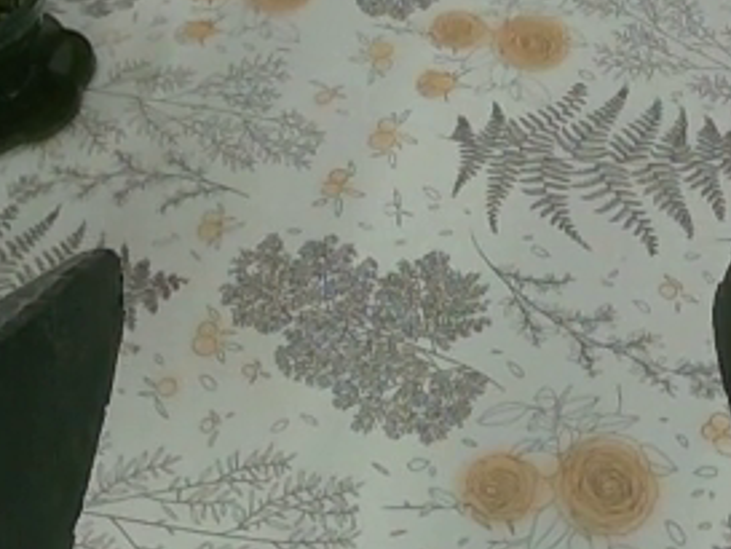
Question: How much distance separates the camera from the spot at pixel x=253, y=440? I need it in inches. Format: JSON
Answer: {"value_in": 17.4}

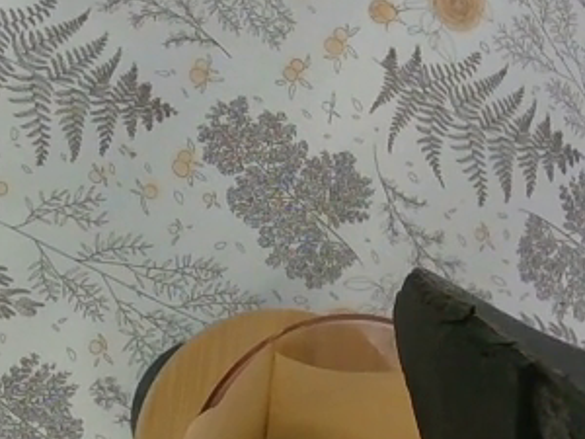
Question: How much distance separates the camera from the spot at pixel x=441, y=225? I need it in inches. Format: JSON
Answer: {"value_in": 20.3}

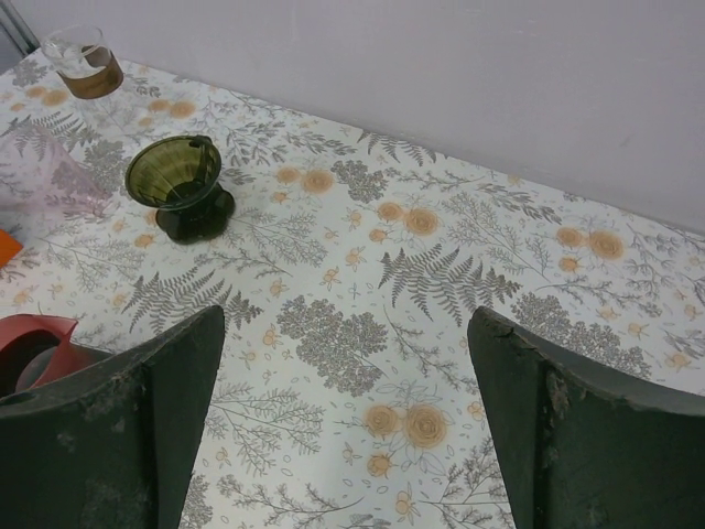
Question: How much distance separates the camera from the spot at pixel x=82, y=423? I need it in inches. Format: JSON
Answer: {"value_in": 2.8}

